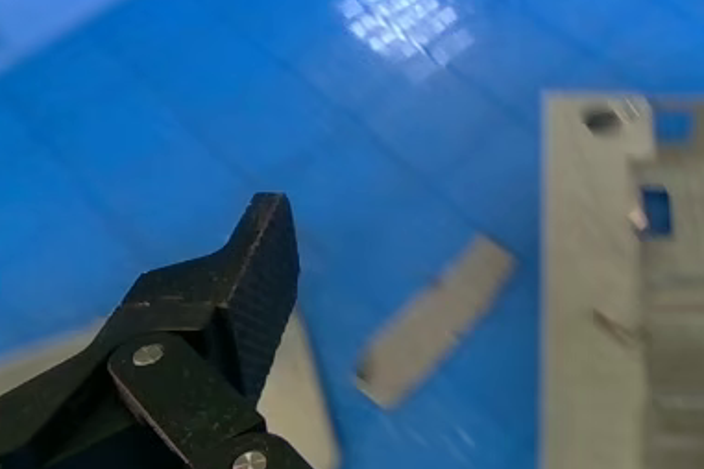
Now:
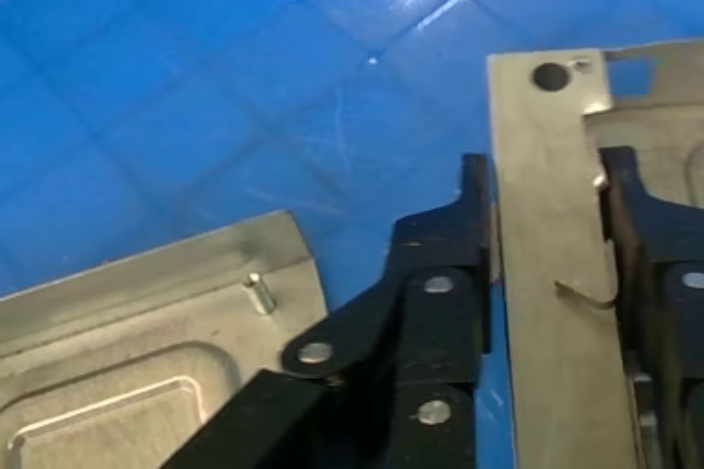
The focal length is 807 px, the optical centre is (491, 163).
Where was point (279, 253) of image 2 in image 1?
moved
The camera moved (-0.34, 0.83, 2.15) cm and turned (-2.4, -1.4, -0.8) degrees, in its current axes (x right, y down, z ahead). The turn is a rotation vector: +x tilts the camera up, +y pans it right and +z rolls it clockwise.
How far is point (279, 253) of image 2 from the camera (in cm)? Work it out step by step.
Match in image 1: it moved, so can't triangulate
Depth ≈ 25.0 cm
